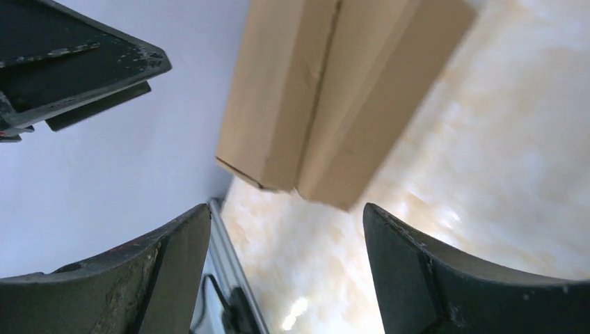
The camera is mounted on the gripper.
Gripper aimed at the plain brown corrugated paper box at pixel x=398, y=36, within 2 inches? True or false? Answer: False
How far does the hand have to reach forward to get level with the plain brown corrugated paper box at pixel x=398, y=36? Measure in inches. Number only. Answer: 4.5
